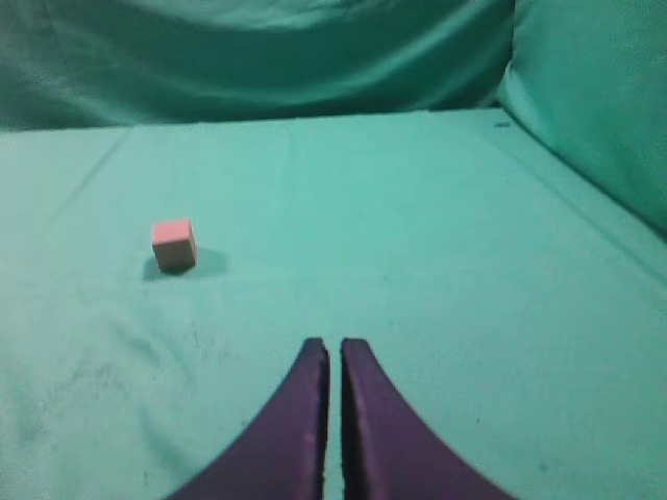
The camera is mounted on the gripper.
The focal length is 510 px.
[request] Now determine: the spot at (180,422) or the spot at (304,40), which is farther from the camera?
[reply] The spot at (304,40).
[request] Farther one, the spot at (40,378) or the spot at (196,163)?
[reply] The spot at (196,163).
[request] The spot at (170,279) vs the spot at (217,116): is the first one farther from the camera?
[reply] No.
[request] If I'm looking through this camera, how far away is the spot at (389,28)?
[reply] 67.2 cm.
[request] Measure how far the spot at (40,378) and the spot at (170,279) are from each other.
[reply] 10.6 cm.
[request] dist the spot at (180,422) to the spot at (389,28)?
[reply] 56.0 cm.
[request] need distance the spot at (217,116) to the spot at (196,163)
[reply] 17.8 cm.
